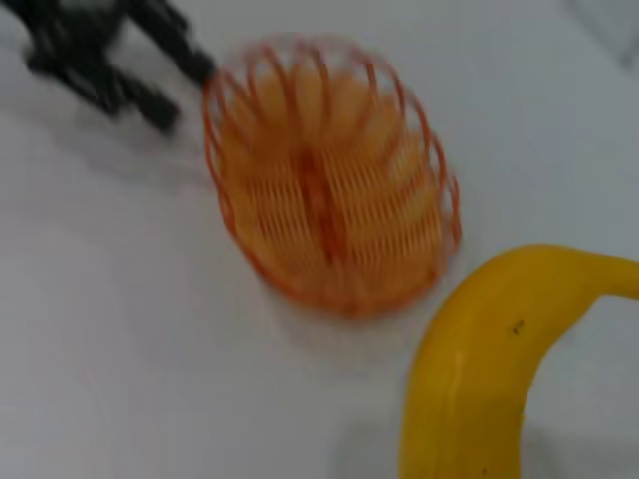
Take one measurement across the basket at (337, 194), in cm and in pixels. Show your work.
True size ~ 14.1 cm
Opposite edges: (223, 217), (433, 133)
Apparent size = sqrt((433 - 223)**2 + (217 - 133)**2) = 226 px
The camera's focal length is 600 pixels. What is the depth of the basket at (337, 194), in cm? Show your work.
Distance = focal length * true size / apparent size = 600 * 14.1 / 226 = 37.4 cm
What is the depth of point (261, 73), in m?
0.399
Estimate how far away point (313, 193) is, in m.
0.351
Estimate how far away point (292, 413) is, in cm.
28.4
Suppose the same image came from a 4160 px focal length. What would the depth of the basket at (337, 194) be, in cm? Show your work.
Distance = focal length * true size / apparent size = 4160 * 14.1 / 226 = 259.5 cm
